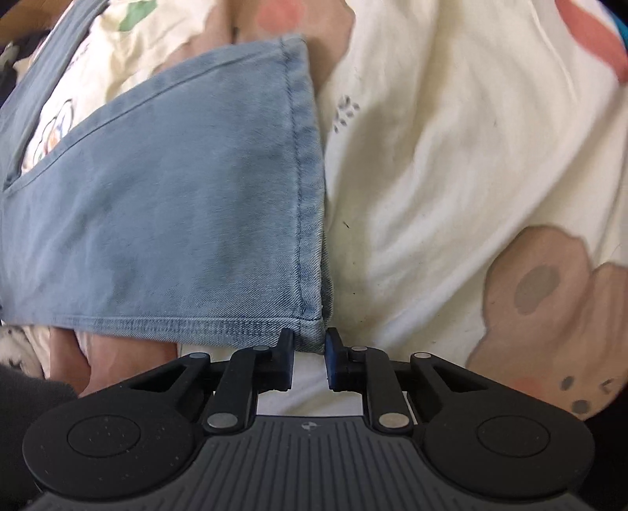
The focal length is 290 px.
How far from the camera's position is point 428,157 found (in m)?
0.137

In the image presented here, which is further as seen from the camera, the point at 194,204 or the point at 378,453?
the point at 194,204

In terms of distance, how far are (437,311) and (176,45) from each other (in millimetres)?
286

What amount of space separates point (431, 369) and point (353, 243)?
84 mm

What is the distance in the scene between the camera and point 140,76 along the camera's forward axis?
19.6cm

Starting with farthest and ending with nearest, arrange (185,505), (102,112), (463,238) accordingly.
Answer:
1. (102,112)
2. (463,238)
3. (185,505)

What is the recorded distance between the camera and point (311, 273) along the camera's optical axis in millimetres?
148

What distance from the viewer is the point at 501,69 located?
0.115 meters

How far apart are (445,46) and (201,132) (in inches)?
6.11

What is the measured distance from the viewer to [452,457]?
43mm

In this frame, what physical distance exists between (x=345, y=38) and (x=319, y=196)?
11.1cm

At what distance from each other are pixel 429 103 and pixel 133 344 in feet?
0.817

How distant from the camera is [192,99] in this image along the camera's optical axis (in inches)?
6.52

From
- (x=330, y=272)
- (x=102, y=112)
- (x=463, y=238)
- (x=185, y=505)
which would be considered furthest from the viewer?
(x=102, y=112)

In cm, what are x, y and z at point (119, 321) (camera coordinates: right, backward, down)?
(-14.5, -18.4, 4.0)

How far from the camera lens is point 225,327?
14.6cm

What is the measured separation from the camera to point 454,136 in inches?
5.17

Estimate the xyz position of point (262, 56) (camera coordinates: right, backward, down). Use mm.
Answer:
(-33, -154, -138)

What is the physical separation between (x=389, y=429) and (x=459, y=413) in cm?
1.7

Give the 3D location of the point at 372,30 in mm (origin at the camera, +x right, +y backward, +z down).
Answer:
(34, -123, -134)

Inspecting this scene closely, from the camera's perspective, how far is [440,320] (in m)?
0.138

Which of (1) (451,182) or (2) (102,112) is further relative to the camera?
(2) (102,112)
